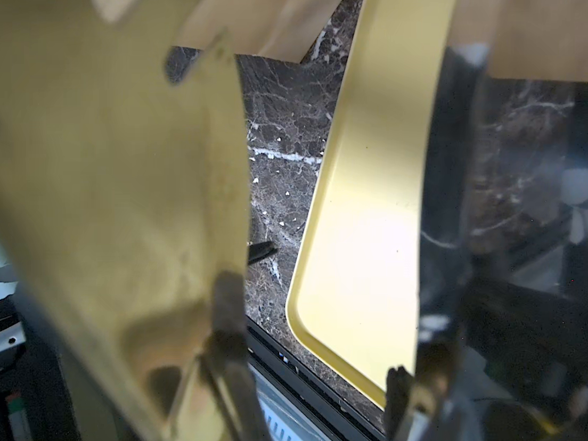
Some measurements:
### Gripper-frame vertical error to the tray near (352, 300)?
Go 6.4 inches down.

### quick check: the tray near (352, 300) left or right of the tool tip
I'd say right.

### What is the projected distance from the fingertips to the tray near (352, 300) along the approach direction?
Still 7.8 inches.

